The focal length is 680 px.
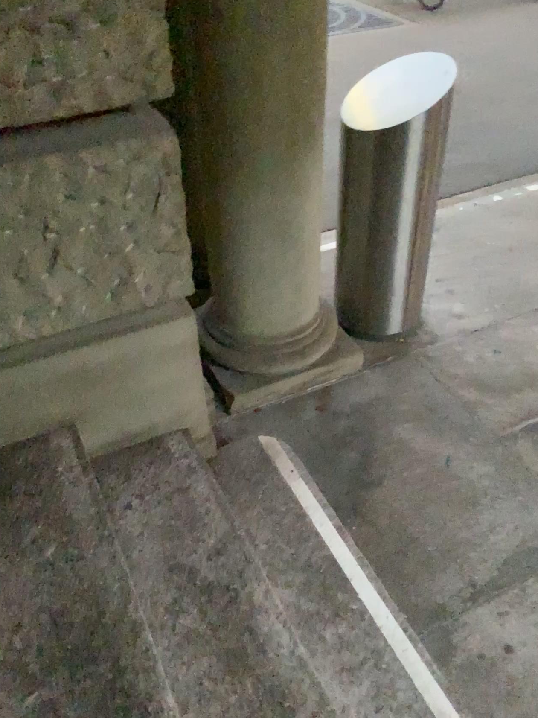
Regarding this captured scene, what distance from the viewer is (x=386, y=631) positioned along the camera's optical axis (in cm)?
172

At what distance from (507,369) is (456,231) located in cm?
112

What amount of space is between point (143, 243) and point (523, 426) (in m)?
1.57

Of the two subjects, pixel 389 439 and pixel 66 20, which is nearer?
pixel 66 20

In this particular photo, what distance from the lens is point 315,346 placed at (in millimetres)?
2598

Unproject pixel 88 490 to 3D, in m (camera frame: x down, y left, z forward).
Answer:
(0.33, 0.46, 1.71)

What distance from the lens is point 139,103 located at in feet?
4.82

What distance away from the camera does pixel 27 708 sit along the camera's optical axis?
4.25ft

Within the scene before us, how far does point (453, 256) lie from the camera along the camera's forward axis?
11.0ft

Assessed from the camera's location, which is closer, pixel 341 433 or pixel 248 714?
pixel 248 714

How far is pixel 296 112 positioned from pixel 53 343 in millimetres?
1008

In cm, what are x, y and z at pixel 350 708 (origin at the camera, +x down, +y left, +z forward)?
(77, -18, 150)

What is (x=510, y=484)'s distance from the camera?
226cm

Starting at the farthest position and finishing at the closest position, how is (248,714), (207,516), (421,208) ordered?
(421,208), (207,516), (248,714)

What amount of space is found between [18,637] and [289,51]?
1639 mm

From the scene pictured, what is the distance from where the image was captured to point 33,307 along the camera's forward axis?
5.23ft

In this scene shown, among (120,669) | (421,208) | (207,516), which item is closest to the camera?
(120,669)

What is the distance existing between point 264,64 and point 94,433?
3.70ft

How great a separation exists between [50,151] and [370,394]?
5.17 ft

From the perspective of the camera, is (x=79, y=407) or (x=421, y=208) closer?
(x=79, y=407)

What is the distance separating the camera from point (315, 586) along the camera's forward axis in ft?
5.99

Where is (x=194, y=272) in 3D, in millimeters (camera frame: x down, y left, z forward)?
(-308, 268, 2427)

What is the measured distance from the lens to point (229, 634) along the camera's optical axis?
5.16 feet
